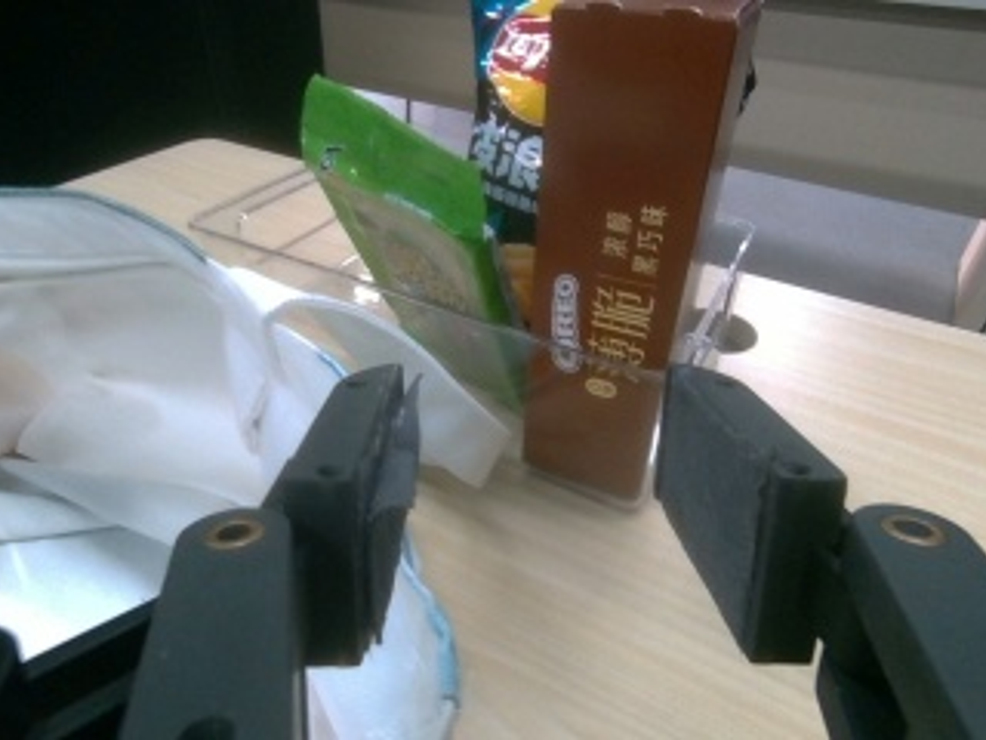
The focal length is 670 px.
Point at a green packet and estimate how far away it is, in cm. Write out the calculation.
Pixel: (405, 189)
Edge pixels: (345, 87), (523, 391)
Span in pixels = √((523 - 345)² + (391 - 87)²) = 352 px
Actual span ≈ 14.1 cm
Depth = focal length × actual span / span in pixels = 670 × 14.1 / 352 = 26.8 cm
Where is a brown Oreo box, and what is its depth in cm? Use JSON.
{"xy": [648, 53], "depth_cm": 18.7}
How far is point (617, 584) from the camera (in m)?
0.264
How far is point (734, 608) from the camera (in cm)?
7.9
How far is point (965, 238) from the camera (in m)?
1.892
